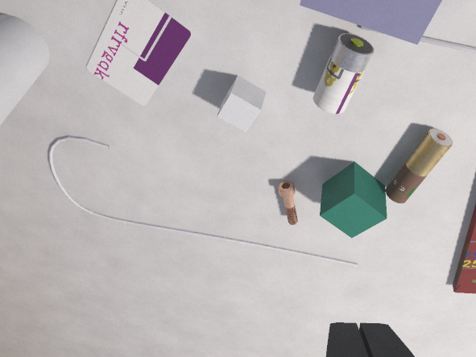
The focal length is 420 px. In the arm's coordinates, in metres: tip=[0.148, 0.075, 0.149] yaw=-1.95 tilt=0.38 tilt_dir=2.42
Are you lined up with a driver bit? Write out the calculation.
Driver bit: at (439, 43)
Spot straight below the gripper: (358, 13)
Gap right in the image ≈ 0.058 m
Gap up in the image ≈ -0.023 m
Image right, in the arm's axes = (cos(yaw), sin(yaw)) = (cos(-1.95), sin(-1.95)) = (-0.370, -0.929)
Image up, in the arm's axes = (-sin(yaw), cos(yaw)) = (0.929, -0.370)
Move = gap right × image right + gap up × image up = 0.058 × (-0.370, -0.929) + (-0.023) × (0.929, -0.370) = (-0.043, -0.045) m
New position = tip + move = (0.148, 0.075) + (-0.043, -0.045) = (0.105, 0.030) m
Length of the move = √((-0.043)² + (-0.045)²) = 0.062 m
Lined up (within 0.02 m)? 0.062 ≥ 0.02, so no
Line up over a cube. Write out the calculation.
Cube: at (353, 201)
Spot straight below the gripper: (358, 13)
Gap right in the image ≈ 0.019 m
Gap up in the image ≈ -0.145 m
Image right, in the arm's axes = (cos(yaw), sin(yaw)) = (cos(-1.95), sin(-1.95)) = (-0.370, -0.929)
Image up, in the arm's axes = (-sin(yaw), cos(yaw)) = (0.929, -0.370)
Move = gap right × image right + gap up × image up = 0.019 × (-0.370, -0.929) + (-0.145) × (0.929, -0.370) = (-0.142, 0.036) m
New position = tip + move = (0.148, 0.075) + (-0.142, 0.036) = (0.006, 0.111) m
Length of the move = √((-0.142)² + 0.036²) = 0.146 m
Already lined up (within 0.02 m)? 0.146 ≥ 0.02, so no
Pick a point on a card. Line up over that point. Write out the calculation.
Card: at (137, 48)
Spot straight below the gripper: (358, 13)
Gap right in the image ≈ -0.161 m
Gap up in the image ≈ -0.046 m
Image right, in the arm's axes = (cos(yaw), sin(yaw)) = (cos(-1.95), sin(-1.95)) = (-0.370, -0.929)
Image up, in the arm's axes = (-sin(yaw), cos(yaw)) = (0.929, -0.370)
Move = gap right × image right + gap up × image up = -0.161 × (-0.370, -0.929) + (-0.046) × (0.929, -0.370) = (0.017, 0.167) m
New position = tip + move = (0.148, 0.075) + (0.017, 0.167) = (0.165, 0.242) m
Length of the move = √(0.017² + 0.167²) = 0.168 m
Already lined up (within 0.02 m)? 0.168 ≥ 0.02, so no
